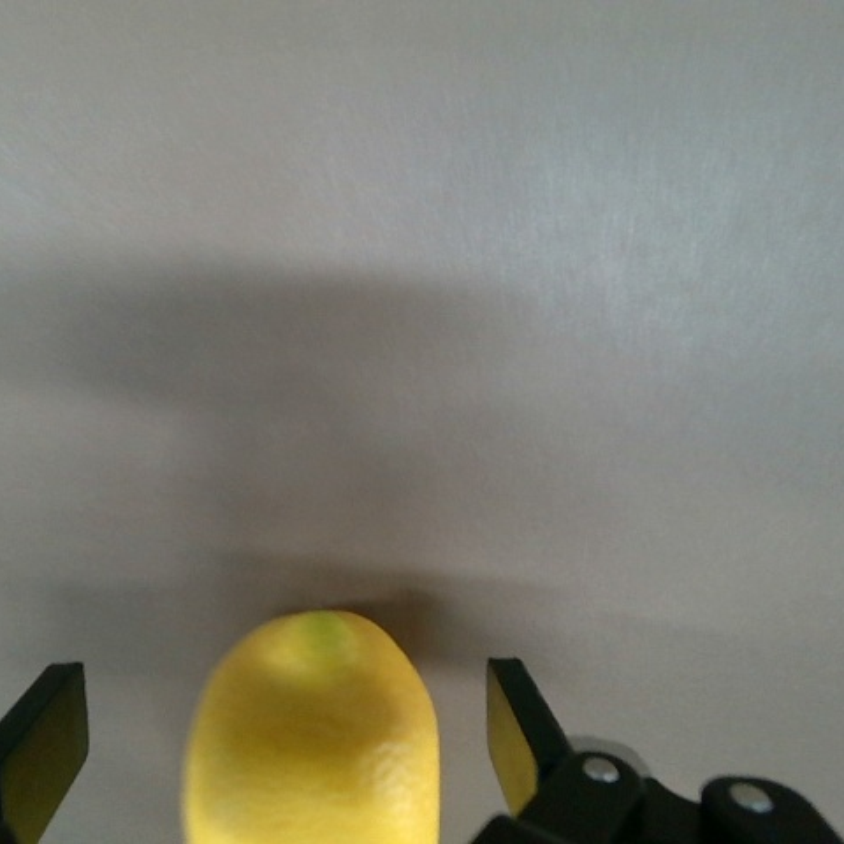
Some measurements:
- end effector aim correction toward the lemon at [313, 737]: Right: 7mm and down: 3mm.
